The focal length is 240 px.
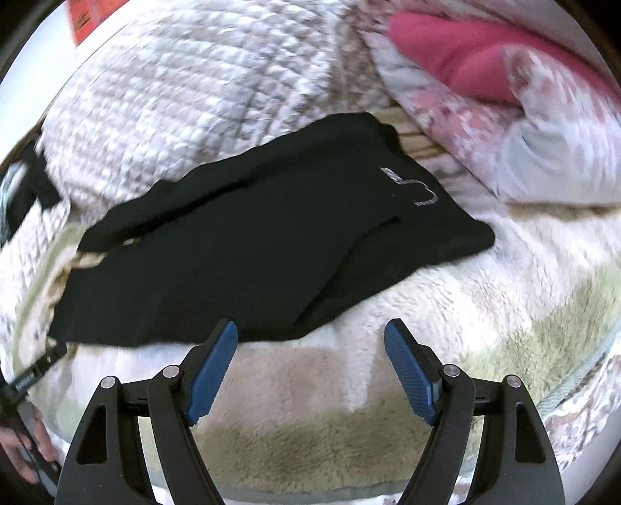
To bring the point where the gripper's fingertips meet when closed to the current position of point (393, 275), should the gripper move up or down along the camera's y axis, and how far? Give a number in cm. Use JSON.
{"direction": "up", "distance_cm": 2.8}

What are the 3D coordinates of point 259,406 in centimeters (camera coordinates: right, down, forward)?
(-2.8, 8.4, 11.8)

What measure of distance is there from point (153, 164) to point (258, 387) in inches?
19.73

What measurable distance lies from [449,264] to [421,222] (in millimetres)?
35

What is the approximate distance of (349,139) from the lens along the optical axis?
26.0cm

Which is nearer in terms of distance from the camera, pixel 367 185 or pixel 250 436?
pixel 250 436

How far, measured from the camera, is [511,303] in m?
0.10

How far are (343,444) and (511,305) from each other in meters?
0.12

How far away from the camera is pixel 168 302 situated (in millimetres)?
178

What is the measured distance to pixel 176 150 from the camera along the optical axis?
15.66 inches

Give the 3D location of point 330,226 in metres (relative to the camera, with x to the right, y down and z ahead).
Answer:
(0.017, -0.026, 0.177)

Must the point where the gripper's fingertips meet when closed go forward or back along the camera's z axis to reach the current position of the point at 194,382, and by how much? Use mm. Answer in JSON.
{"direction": "back", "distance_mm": 64}

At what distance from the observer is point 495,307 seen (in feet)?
0.35

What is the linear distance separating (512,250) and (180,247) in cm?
30.0

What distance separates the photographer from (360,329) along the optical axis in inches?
5.08

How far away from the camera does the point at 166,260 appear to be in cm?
22.3

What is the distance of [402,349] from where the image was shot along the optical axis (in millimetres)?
86

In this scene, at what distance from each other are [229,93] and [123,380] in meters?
0.45

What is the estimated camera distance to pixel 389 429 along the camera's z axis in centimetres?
9.3

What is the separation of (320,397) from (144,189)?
560mm

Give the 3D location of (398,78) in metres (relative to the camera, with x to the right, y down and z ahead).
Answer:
(0.155, -0.313, 0.301)

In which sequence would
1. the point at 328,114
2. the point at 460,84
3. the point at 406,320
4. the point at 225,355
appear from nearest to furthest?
the point at 225,355 < the point at 406,320 < the point at 460,84 < the point at 328,114

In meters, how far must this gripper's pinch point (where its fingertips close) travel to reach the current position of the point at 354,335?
0.03

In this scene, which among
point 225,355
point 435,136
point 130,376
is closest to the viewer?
point 225,355

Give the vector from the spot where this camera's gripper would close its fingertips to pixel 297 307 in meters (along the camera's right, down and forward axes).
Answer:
(-0.008, -0.008, 0.013)

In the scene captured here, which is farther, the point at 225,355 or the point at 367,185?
the point at 367,185
